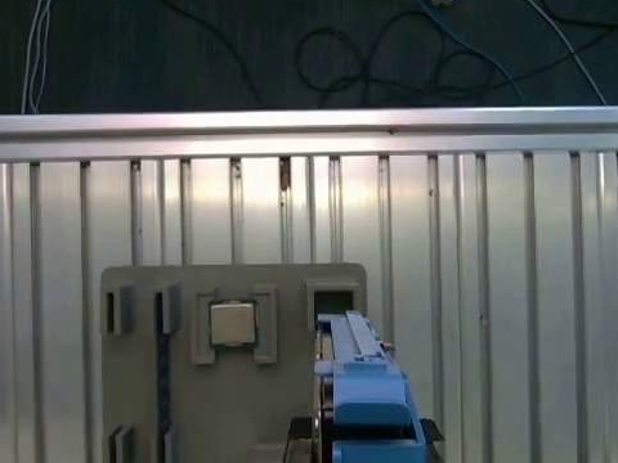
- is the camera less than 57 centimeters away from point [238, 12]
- nope
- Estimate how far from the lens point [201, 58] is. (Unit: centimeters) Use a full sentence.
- Looking through the camera, point [201, 58] is about 125.9 centimeters away.
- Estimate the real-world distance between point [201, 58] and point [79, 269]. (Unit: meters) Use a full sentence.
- The vector from point [201, 58] to point [79, 269] has a length of 0.966 meters.
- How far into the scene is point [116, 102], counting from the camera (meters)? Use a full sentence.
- Measured from the camera, point [116, 102] is 1.255 meters away.
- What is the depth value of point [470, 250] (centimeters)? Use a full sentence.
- The camera sees point [470, 250] at a depth of 41.2 centimeters.
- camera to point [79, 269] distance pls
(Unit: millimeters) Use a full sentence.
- The depth of point [79, 269] is 409 millimeters.
